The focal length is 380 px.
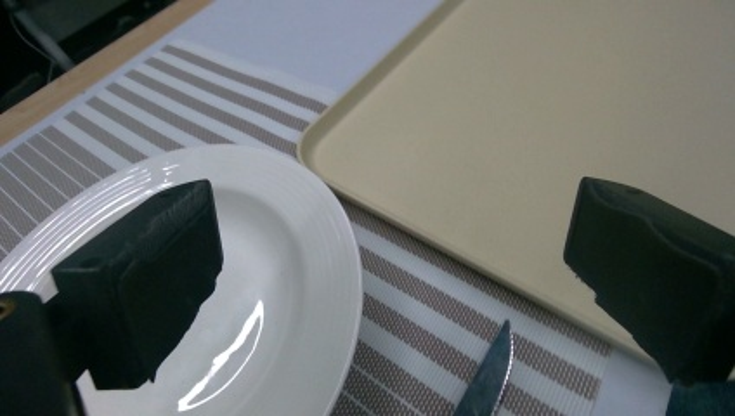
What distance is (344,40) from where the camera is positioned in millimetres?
358

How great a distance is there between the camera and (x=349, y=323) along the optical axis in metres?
0.17

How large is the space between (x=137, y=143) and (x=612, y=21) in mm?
413

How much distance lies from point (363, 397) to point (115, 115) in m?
0.33

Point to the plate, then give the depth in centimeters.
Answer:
(262, 260), 22.3 centimeters

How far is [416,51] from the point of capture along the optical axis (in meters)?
0.33

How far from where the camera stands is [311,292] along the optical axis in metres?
0.19

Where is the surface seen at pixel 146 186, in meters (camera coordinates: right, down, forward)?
(-0.143, -0.014, 0.241)

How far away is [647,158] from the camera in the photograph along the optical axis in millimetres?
235

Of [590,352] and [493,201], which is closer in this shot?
[590,352]

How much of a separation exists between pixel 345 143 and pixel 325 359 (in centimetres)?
15.9

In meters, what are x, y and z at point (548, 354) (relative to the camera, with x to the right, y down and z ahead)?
(0.086, 0.070, 0.179)

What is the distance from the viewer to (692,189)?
0.22 metres

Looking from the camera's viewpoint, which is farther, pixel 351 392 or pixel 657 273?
pixel 351 392

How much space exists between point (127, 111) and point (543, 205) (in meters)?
0.35

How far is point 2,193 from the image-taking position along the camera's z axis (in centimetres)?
29.3

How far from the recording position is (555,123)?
0.26m
